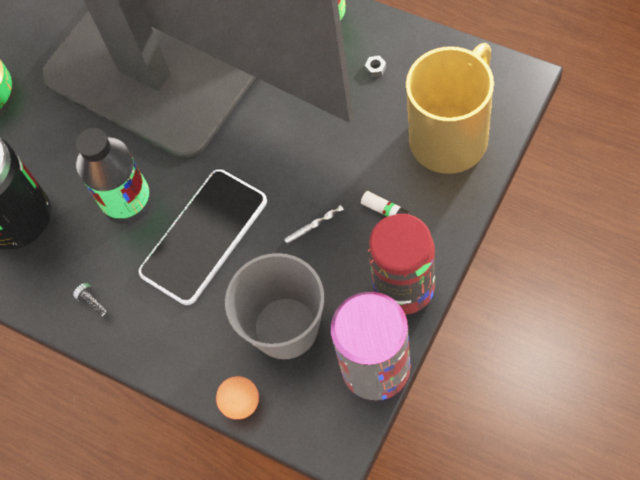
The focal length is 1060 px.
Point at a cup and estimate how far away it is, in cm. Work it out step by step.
Location: (276, 304)
Endpoints: (235, 274), (317, 328)
Apparent size = sqrt((317 - 235)**2 + (328 - 274)**2) = 98 px
True size ~ 9.5 cm
Distance = focal length * true size / apparent size = 1060 * 9.5 / 98 = 102.8 cm
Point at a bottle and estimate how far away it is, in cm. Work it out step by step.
Location: (112, 177)
Endpoints: (89, 190), (133, 161)
Apparent size = sqrt((133 - 89)**2 + (190 - 161)**2) = 53 px
True size ~ 5.2 cm
Distance = focal length * true size / apparent size = 1060 * 5.2 / 53 = 104.0 cm
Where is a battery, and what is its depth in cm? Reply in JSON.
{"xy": [382, 205], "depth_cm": 107.3}
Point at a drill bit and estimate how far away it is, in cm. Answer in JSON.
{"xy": [311, 226], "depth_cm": 108.0}
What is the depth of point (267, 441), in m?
0.999
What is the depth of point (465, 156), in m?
1.068
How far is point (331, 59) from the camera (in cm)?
93.1
